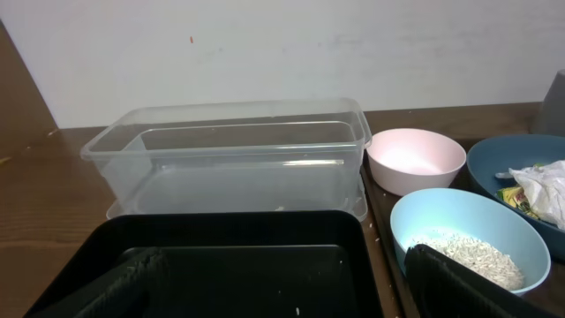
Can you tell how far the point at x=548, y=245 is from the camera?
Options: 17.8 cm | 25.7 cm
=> 25.7 cm
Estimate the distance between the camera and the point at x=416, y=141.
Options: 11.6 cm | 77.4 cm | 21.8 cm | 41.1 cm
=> 41.1 cm
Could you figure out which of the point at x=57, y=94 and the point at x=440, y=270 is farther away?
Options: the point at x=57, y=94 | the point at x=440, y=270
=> the point at x=57, y=94
